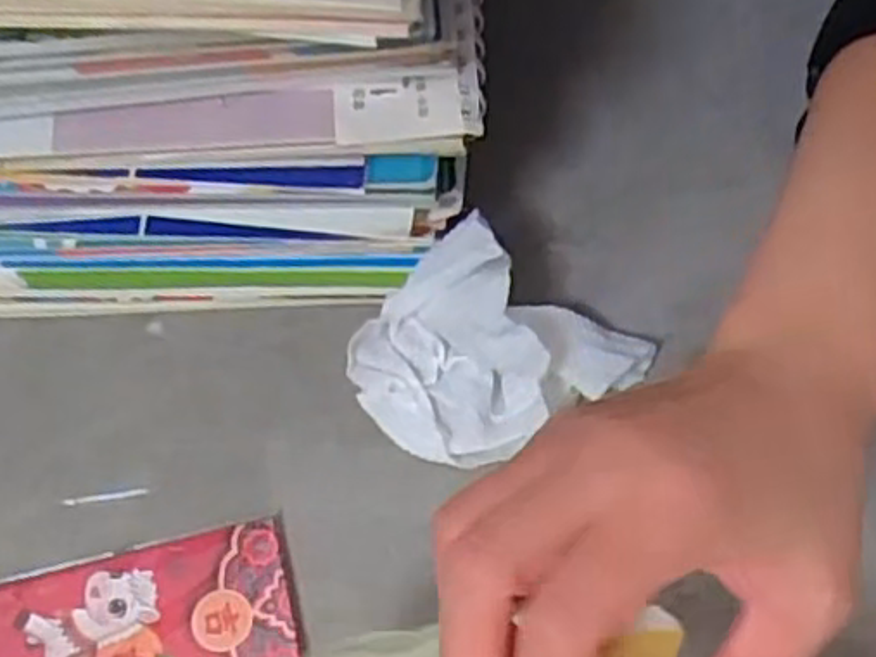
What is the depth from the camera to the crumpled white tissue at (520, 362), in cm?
49.3
